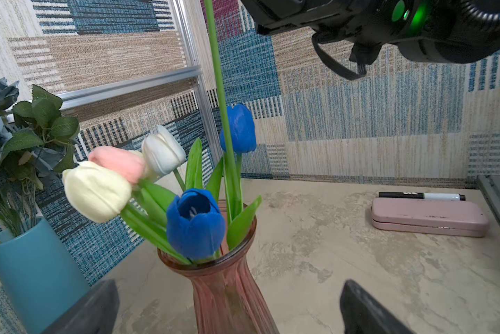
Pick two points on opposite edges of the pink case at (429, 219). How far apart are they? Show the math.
Real span ≈ 6.2 cm
Endpoints: (429, 232), (431, 200)
Span in pixels = √((431 − 429)² + (232 − 200)²) = 32 px
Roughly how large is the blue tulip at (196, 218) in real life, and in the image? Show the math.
Real span ≈ 4.1 cm
Endpoints: (196, 188), (196, 259)
Span in pixels = 259 − 188 = 71 px
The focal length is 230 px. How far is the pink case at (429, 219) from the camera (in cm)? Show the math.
Distance from the camera = focal length × real span / span in pixels = 230 × 6.2 / 32 = 44.6 cm
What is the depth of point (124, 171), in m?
0.18
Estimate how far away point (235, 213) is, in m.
0.23
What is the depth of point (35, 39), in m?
0.48
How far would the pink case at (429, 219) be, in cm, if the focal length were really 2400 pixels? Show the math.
Distance from the camera = focal length × real span / span in pixels = 2400 × 6.2 / 32 = 465.0 cm
